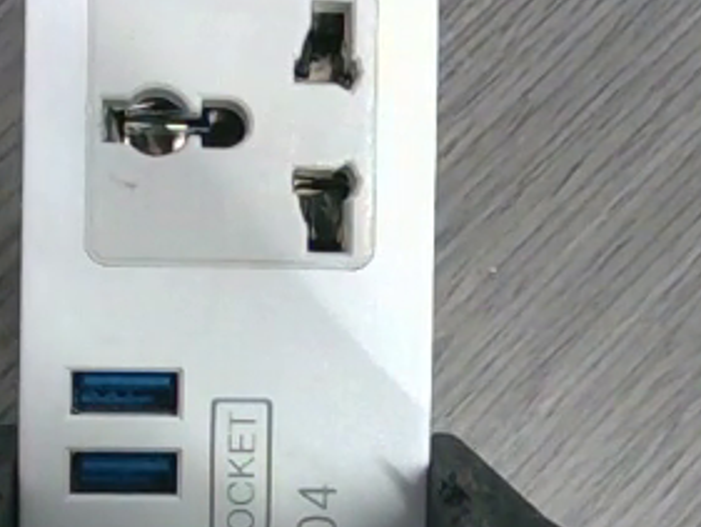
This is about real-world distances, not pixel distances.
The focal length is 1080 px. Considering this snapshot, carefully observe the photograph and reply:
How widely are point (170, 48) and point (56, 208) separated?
2.3 centimetres

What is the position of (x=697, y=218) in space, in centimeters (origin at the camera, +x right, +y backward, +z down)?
(5.2, -17.0, -0.6)

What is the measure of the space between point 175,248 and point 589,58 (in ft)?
0.250

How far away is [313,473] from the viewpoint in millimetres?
125

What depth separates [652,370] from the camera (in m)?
0.167

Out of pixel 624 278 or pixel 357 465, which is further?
pixel 624 278

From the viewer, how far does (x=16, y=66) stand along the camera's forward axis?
0.152 meters

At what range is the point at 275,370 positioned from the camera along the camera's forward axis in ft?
0.410

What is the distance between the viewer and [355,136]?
0.420 ft

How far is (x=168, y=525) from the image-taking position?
0.400 ft

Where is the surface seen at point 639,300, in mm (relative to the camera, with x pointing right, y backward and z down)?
(43, -167, 6)

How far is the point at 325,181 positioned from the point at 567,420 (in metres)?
0.060

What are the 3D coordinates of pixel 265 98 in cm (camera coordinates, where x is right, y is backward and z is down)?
(-1.0, -12.7, -1.9)

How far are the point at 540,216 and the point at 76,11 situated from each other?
76mm

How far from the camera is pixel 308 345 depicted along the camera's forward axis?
12.6cm

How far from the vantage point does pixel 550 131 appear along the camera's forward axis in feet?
0.545

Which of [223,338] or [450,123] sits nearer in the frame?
[223,338]

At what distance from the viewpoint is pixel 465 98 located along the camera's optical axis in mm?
164

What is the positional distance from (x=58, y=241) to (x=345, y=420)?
0.039m

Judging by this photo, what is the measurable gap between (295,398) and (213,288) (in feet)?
0.052
